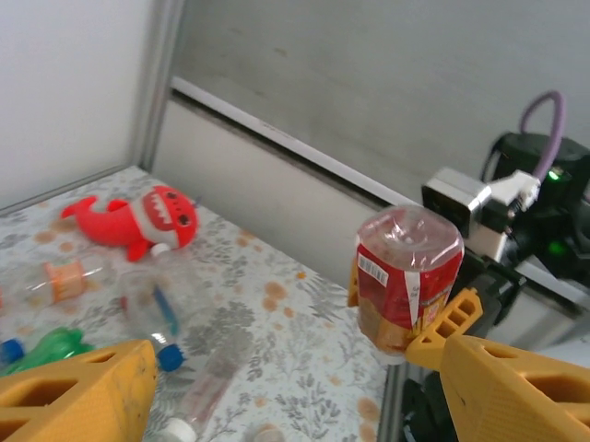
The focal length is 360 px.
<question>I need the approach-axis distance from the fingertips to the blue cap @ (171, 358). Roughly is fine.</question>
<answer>28 cm</answer>
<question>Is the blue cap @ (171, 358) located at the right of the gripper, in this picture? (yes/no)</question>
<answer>no</answer>
